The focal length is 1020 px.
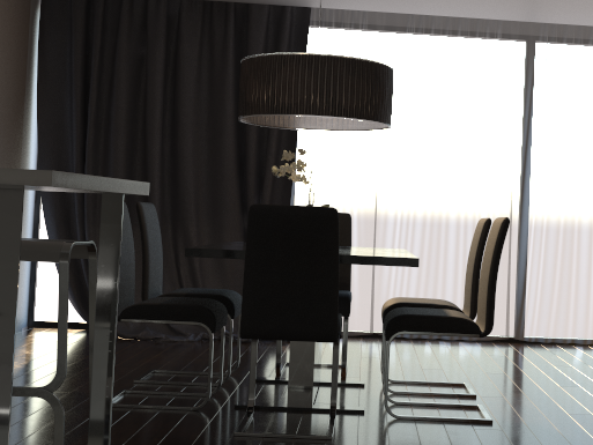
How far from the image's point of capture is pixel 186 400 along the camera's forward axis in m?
5.08

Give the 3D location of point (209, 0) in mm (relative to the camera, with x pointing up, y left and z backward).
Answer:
(1712, 662, -7859)

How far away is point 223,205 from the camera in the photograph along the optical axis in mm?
7828

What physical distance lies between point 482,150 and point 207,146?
2.19 meters

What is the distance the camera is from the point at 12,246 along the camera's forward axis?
8.52ft

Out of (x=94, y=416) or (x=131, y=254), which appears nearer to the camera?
(x=94, y=416)

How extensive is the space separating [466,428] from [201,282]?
3.55 metres

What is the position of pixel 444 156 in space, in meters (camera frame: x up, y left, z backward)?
(0.53, -1.18, -8.04)

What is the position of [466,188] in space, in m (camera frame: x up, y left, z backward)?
(0.27, -1.37, -8.10)

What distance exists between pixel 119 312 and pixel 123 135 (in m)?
3.06

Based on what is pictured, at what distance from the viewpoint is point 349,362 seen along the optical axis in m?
6.63

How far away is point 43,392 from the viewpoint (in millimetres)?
3280

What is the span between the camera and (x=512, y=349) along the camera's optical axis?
7642 millimetres

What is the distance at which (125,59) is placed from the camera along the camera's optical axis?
7.75m

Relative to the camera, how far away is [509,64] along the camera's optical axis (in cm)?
806

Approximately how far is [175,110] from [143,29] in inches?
26.3

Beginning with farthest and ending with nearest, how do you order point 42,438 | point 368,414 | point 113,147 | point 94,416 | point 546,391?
1. point 113,147
2. point 546,391
3. point 368,414
4. point 42,438
5. point 94,416

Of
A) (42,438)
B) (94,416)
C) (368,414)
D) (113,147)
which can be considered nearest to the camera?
(94,416)

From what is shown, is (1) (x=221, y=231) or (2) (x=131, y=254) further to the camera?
(1) (x=221, y=231)

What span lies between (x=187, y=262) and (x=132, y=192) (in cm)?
475

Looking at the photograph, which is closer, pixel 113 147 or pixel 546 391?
pixel 546 391

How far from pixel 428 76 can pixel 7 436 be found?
19.7 feet

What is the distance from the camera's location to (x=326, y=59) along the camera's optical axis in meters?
4.94
